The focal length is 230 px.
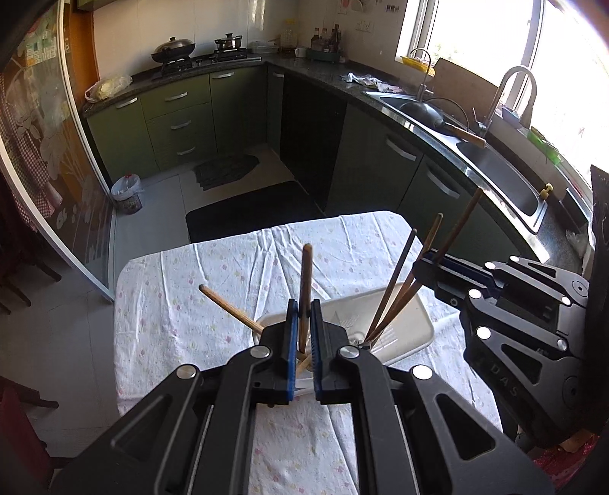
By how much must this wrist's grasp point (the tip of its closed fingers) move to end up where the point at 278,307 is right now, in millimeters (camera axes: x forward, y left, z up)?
(205, 35, -50)

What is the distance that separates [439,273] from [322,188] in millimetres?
1188

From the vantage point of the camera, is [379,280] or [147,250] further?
[147,250]

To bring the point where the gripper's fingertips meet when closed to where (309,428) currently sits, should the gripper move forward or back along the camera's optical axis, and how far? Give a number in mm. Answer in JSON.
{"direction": "forward", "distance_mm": 106}

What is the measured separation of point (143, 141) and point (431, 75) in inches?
70.75

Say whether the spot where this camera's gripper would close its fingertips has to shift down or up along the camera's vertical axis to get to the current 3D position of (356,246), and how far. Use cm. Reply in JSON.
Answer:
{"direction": "up", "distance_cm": 4.1}

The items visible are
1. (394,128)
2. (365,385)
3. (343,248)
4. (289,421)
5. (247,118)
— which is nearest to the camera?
(365,385)

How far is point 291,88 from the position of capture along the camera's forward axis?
3.565 feet

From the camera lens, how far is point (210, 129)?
1.433 m

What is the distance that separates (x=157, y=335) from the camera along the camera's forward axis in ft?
0.940

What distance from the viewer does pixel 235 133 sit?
156.6 cm

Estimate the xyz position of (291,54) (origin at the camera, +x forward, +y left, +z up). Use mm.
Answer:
(1395, 86, 1560)

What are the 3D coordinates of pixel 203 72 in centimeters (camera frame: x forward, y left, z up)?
(105.8, 62.3, 110.6)

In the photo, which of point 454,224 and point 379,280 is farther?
point 454,224

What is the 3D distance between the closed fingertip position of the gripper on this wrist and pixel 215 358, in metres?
0.223

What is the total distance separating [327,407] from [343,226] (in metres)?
0.315

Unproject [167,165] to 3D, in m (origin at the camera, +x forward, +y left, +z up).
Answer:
(1.463, 1.009, 0.632)

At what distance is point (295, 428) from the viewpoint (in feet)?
0.773

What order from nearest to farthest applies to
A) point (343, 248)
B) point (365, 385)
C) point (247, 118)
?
1. point (365, 385)
2. point (343, 248)
3. point (247, 118)

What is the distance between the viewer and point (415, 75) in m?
0.922

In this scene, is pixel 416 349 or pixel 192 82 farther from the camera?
pixel 192 82

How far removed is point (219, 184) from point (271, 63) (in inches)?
36.09

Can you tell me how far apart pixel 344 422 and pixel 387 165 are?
770 mm

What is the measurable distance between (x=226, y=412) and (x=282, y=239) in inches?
14.30

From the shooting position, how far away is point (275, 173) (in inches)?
64.48

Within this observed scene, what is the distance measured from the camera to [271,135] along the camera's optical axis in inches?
63.42

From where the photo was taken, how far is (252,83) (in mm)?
1286
